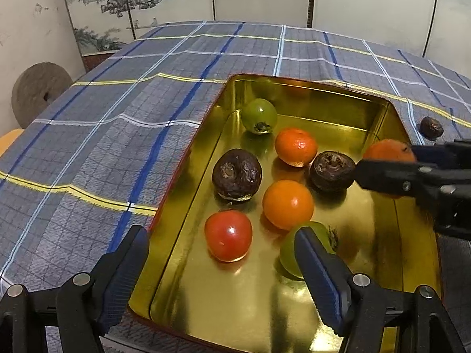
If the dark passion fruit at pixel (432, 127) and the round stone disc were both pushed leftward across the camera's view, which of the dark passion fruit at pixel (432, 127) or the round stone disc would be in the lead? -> the round stone disc
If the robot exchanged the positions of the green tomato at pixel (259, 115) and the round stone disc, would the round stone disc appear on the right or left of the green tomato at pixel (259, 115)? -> right
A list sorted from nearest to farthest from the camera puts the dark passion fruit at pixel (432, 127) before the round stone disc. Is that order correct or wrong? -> correct
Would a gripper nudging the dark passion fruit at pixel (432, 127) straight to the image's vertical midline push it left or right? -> left
